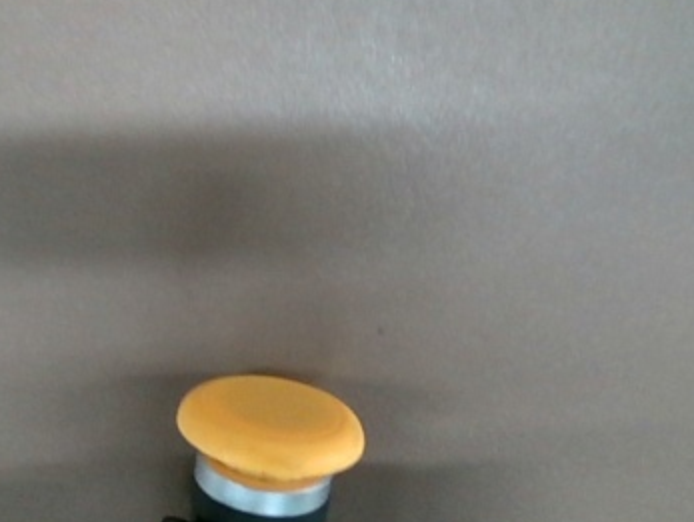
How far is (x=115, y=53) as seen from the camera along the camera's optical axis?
165 millimetres

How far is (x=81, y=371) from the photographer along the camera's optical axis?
0.575ft

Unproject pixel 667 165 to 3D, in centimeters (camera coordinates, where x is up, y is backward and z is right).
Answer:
(2.1, -18.0, 7.1)

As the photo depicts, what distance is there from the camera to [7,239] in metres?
0.169

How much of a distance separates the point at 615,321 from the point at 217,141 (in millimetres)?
100

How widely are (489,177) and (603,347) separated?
48 mm

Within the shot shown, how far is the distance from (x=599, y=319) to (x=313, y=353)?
66 mm

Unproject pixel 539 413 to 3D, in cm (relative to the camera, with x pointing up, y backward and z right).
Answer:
(-3.6, -18.7, 4.5)

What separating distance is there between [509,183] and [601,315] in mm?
38

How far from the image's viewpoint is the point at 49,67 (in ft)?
0.538

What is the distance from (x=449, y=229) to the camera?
0.584ft

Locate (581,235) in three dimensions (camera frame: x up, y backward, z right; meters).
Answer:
(0.006, -0.181, 0.052)

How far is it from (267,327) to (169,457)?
0.130ft

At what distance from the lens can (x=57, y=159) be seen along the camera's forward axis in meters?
0.167

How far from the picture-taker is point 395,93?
0.172 metres

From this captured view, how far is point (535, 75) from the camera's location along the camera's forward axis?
174 mm

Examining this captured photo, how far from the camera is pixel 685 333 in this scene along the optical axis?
0.612 ft

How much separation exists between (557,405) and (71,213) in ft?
0.397
